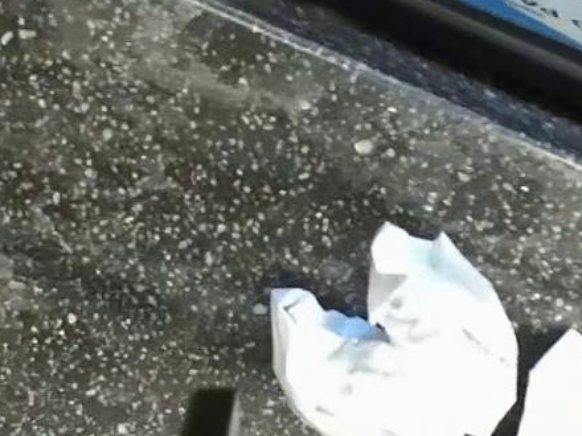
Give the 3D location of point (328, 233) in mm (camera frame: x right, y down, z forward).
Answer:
(13, 5, 331)

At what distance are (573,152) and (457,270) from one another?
2.08 inches

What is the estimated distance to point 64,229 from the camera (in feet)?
1.129

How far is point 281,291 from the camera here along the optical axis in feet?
1.088

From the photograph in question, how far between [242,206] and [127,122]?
47mm

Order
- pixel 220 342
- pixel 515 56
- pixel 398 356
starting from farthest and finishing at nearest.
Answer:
pixel 515 56, pixel 220 342, pixel 398 356

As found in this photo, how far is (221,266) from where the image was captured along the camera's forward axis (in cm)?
34.2

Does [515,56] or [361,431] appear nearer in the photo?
[361,431]

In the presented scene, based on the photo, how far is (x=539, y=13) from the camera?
0.523m

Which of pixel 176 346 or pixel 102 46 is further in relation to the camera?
pixel 176 346

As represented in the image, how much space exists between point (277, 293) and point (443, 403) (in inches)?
2.63

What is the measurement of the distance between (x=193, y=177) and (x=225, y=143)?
0.017 m

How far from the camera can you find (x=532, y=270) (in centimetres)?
32.6

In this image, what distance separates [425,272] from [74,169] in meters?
0.123

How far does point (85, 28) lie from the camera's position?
0.311 meters

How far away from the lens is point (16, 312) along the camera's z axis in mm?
363

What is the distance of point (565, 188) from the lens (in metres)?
0.312

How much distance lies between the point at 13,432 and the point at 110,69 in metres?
0.161

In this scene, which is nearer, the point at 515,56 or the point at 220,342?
the point at 220,342

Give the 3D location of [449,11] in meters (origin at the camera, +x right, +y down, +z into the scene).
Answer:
(0.076, -0.099, 0.473)

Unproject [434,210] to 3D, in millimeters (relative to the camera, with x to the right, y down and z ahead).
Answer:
(48, -2, 321)

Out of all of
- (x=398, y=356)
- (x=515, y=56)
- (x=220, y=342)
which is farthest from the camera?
(x=515, y=56)

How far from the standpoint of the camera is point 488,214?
0.319 meters
